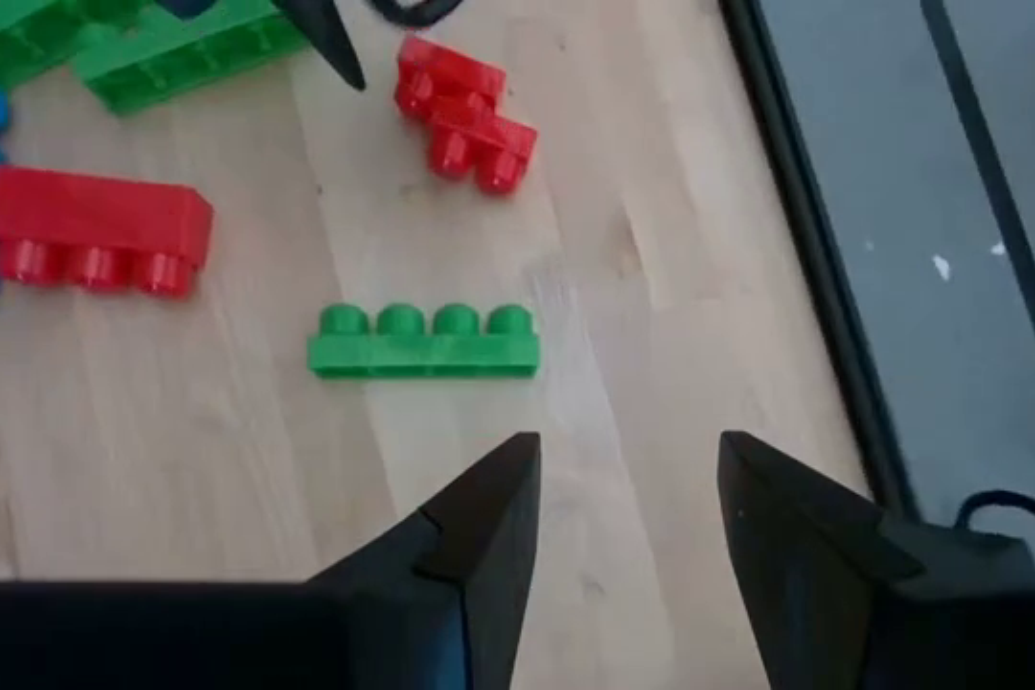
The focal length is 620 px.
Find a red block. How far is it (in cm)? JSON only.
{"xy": [104, 232], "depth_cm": 32.1}
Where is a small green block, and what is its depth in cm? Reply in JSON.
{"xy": [20, 37], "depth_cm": 33.3}
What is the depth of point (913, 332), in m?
1.417
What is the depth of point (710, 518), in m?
0.397
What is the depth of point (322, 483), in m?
0.353
